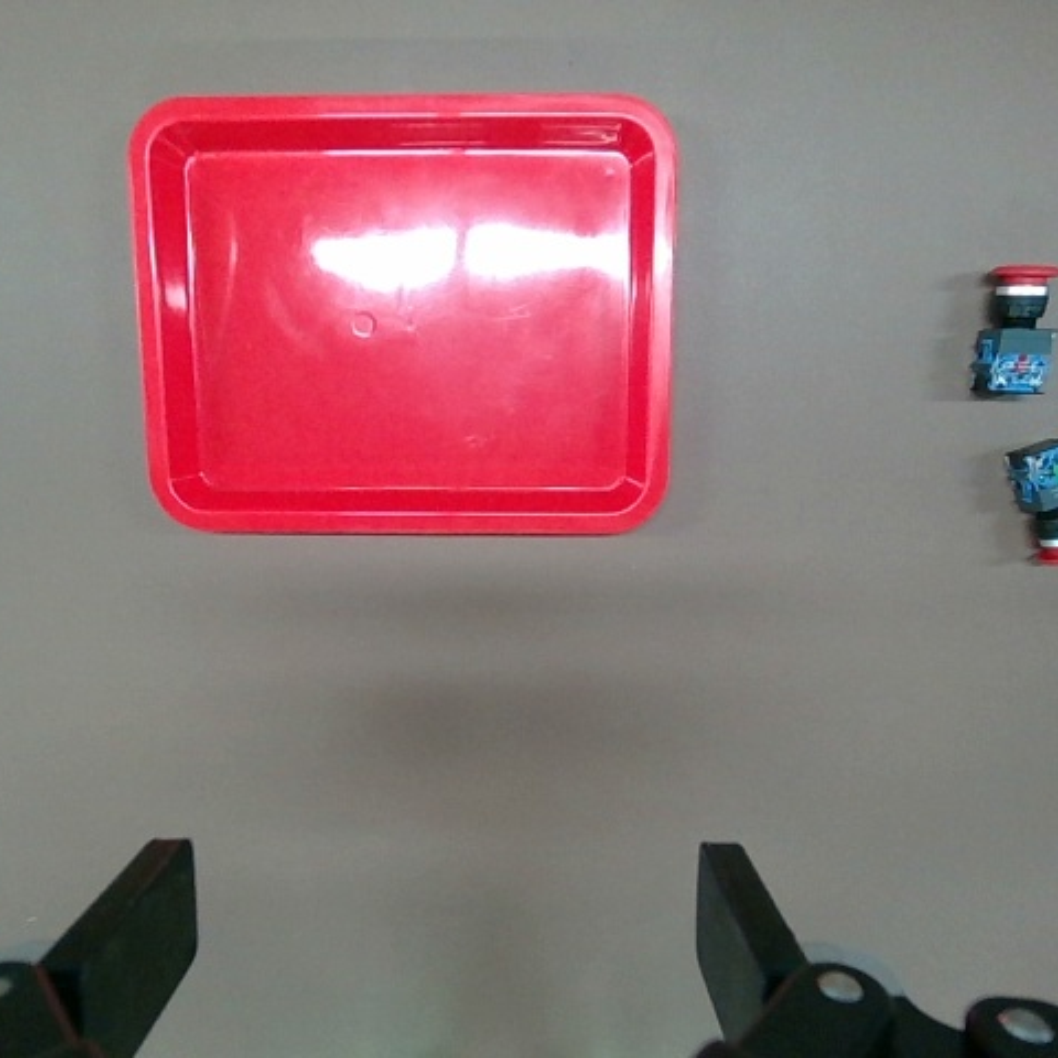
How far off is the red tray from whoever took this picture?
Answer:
Approx. 21.7 inches
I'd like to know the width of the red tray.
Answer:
Approx. 13.0 inches
